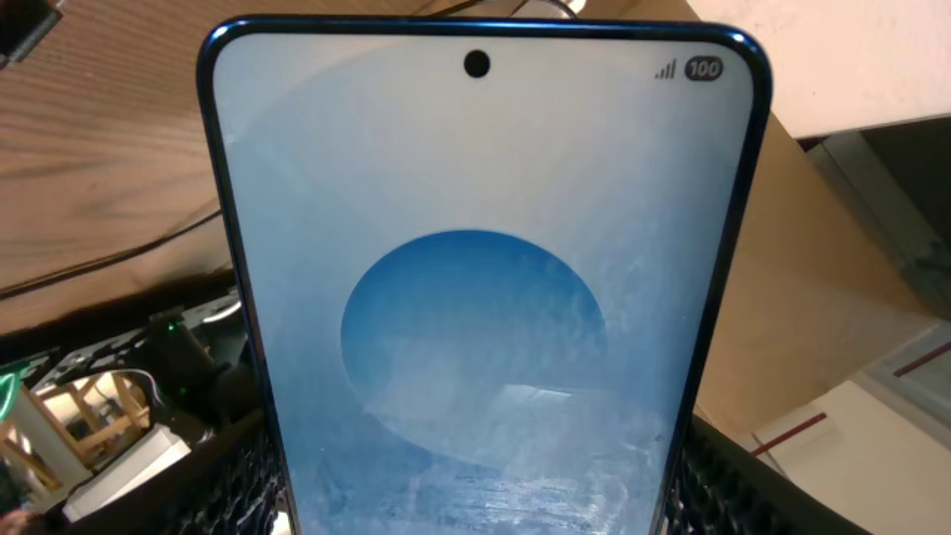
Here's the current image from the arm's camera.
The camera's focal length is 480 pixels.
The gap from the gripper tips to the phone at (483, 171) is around 55 millimeters.
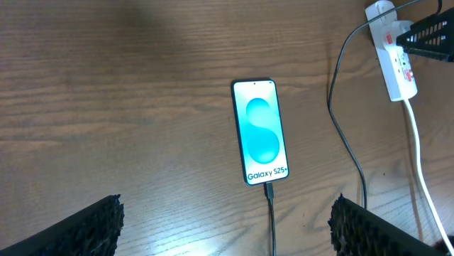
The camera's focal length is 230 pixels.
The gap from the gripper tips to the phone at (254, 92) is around 282 millimeters.
